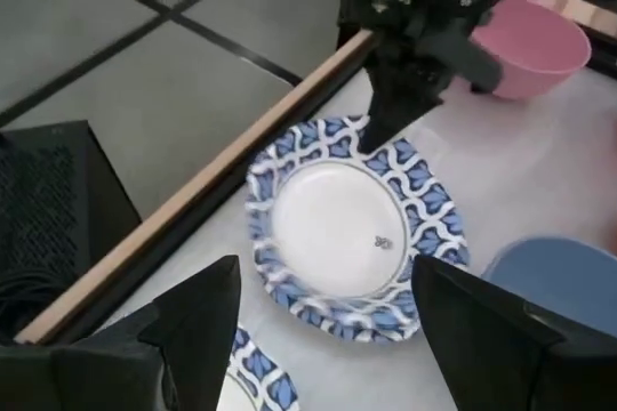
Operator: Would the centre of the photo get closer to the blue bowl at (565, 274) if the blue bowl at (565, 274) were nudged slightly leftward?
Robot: Yes
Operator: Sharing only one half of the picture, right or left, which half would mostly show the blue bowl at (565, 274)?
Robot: Right
